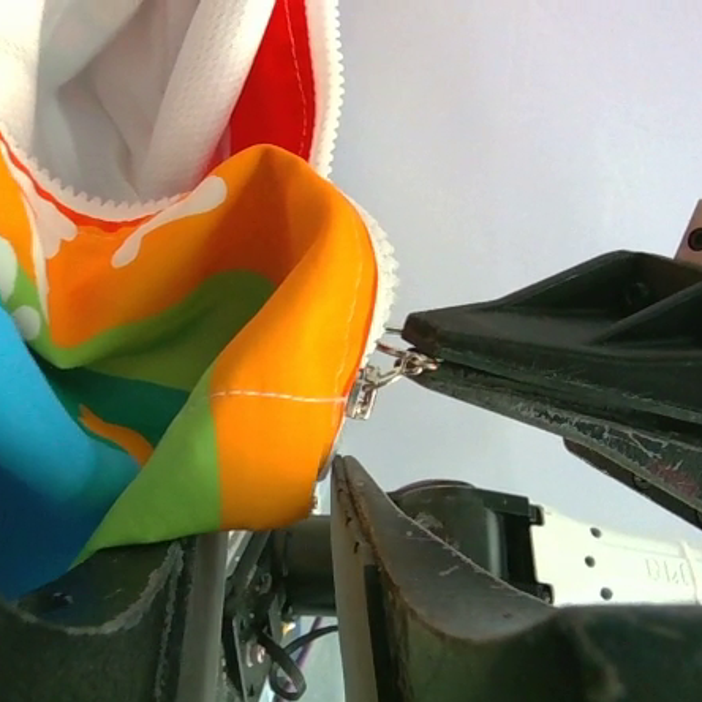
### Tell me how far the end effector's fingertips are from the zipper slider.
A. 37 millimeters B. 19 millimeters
A

